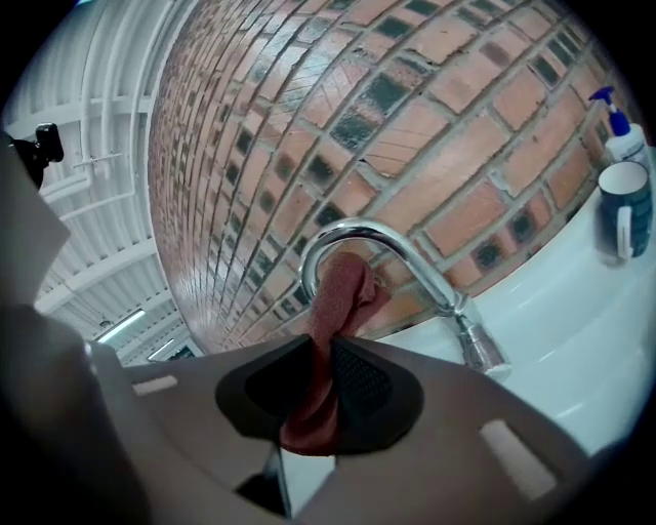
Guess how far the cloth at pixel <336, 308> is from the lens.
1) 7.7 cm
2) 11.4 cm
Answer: 2) 11.4 cm
